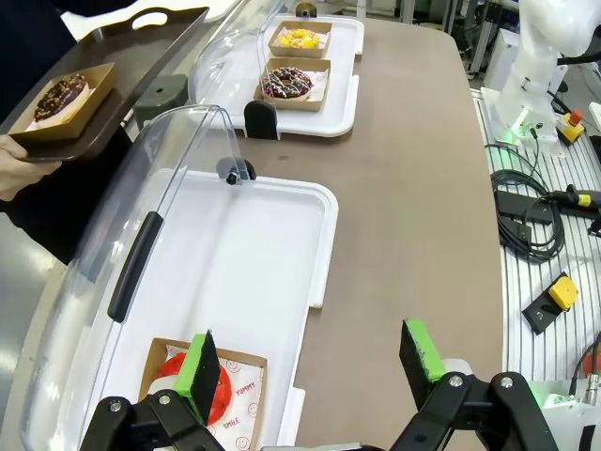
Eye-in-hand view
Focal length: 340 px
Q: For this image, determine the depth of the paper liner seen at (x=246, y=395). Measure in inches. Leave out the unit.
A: 14.3
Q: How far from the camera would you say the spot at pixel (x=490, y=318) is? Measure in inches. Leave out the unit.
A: 15.8
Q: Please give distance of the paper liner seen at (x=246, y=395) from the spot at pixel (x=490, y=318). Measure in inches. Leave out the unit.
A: 13.0
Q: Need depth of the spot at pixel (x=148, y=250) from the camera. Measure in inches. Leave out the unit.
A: 9.9
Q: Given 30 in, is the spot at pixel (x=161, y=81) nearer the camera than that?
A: no
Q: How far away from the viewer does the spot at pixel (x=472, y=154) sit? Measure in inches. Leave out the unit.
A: 21.5
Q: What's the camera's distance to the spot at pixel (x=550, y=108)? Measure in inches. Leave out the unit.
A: 26.6
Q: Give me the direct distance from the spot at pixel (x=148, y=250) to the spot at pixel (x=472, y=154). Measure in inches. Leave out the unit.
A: 21.4
